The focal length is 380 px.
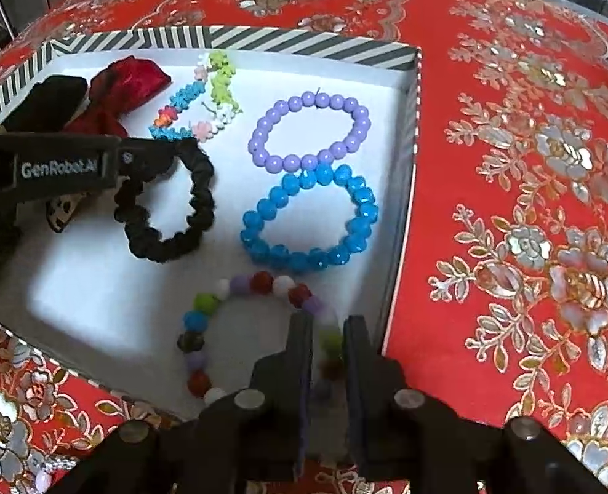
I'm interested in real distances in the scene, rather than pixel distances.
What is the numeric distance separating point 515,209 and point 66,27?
1.762 ft

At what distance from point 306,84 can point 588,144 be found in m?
0.210

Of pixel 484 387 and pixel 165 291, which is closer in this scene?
pixel 484 387

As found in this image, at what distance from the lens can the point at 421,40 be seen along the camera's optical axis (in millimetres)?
275

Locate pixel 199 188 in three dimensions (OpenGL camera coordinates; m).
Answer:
(-0.054, 0.029, -0.186)

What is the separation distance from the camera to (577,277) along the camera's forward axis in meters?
0.160

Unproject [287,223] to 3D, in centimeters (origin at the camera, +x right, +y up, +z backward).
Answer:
(-0.8, 1.2, -18.2)

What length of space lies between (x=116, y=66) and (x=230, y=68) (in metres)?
0.092

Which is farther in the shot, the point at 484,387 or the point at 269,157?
the point at 269,157

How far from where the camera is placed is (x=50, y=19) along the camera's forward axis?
397 mm

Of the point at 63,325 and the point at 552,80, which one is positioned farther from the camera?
the point at 552,80

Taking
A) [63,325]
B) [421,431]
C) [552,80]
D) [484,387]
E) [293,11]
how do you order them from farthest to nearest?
[293,11] > [552,80] > [63,325] > [484,387] > [421,431]

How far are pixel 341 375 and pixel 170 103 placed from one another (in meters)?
0.208

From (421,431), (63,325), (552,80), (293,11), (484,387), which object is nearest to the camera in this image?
(421,431)

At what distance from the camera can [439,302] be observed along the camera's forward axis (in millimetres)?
160

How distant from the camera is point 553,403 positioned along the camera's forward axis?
0.426 ft

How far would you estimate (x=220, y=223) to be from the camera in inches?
7.25

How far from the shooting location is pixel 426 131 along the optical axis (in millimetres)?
216

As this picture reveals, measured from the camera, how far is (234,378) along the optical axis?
14.5 cm

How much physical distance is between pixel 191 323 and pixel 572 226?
0.677 ft

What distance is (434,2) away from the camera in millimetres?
321

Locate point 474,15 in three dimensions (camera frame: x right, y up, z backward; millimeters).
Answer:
(177, 242, -309)

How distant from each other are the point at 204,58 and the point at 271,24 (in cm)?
9.6
